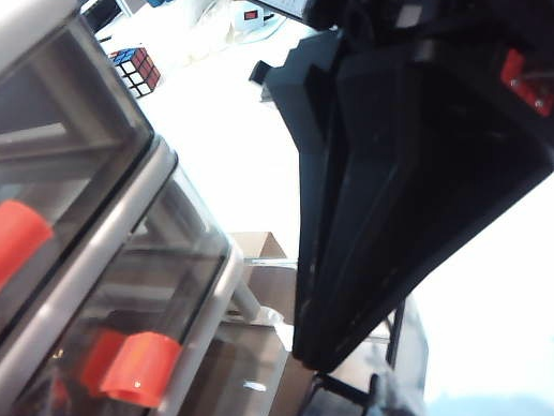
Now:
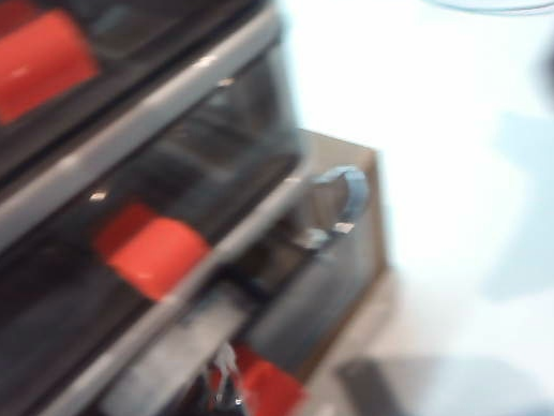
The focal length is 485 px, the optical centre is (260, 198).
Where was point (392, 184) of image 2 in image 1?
hidden
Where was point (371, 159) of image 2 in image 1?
[271, 238]
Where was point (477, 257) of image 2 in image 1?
hidden
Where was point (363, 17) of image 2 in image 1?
[244, 119]
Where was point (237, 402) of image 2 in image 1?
on the gripper
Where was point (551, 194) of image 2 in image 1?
hidden
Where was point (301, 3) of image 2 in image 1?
[189, 122]
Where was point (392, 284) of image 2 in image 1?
hidden
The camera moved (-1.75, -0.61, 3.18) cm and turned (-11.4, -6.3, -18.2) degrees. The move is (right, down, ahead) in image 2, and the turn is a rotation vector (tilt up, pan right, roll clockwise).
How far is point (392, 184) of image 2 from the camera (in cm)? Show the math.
Same point in image 1: hidden, so can't triangulate
Estimated depth ~ 33.6 cm
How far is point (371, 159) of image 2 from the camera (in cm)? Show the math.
Same point in image 1: (271, 238)
Lens distortion: small
With the camera's turn undone = (271, 238) rotated by (11.4, 6.3, 18.2) degrees = (326, 153)
Parallax in x = 326 - 371 = -45 px
Pixels from centre = 326 - 260 = 66 px
Depth = (focal length * move right - pixels from centre * move ahead) / parallax = (485 * (-1.75) - 66 * 3.18) / (-45) = (-848.75 - 209.88) / (-45) = -1058.63 / (-45) = 23.5 cm
